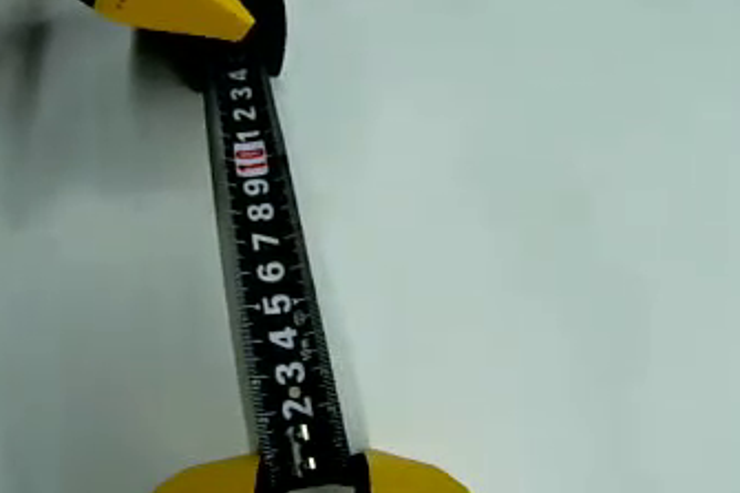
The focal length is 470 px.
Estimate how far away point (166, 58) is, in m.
0.191
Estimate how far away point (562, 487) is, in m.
0.116
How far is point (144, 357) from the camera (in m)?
0.140
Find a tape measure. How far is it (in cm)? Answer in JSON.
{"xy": [286, 357], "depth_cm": 11.4}
